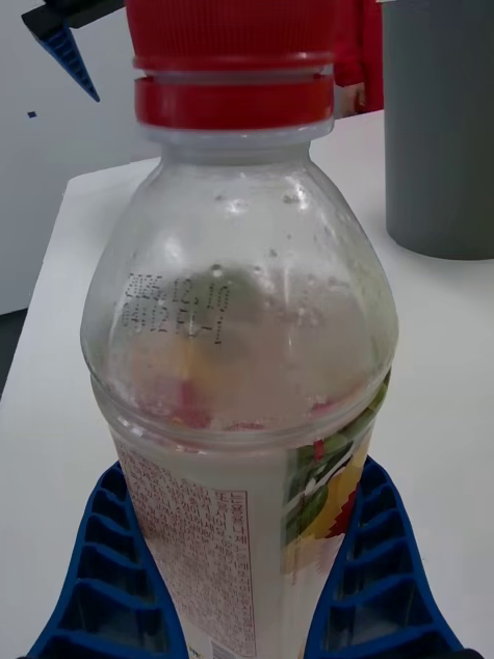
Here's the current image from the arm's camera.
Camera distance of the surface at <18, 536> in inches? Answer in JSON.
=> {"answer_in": 9}
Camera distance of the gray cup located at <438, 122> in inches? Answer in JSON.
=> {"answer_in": 14}
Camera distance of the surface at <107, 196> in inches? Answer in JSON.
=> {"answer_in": 28}
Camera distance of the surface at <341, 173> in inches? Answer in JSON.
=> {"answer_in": 27}
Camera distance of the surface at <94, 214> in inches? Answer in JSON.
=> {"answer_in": 25}
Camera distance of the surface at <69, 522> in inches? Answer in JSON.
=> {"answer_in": 9}
